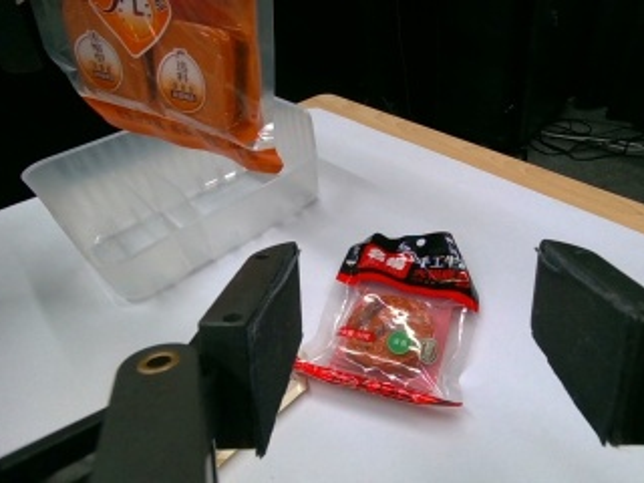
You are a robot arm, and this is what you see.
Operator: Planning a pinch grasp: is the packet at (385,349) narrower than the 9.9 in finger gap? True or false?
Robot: true
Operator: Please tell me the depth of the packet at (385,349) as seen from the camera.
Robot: 29.0 cm
